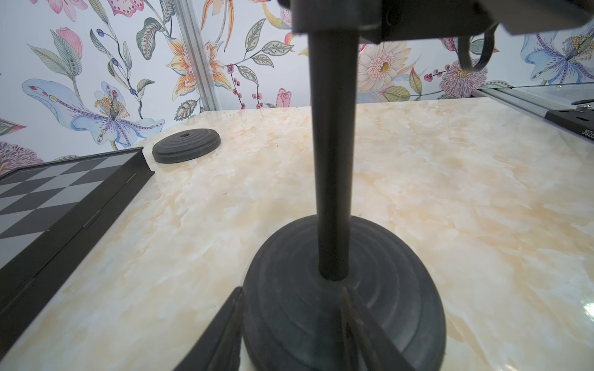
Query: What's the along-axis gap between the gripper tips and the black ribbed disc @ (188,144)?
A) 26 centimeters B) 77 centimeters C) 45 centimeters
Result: A
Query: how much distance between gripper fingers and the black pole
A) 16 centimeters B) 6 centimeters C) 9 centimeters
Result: C
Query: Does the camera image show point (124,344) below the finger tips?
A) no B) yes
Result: B
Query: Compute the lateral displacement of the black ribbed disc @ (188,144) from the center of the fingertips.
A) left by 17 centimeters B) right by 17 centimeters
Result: A
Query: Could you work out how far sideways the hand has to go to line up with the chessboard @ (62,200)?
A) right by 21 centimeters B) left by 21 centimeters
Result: B
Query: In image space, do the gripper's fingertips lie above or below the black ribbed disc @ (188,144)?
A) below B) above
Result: A
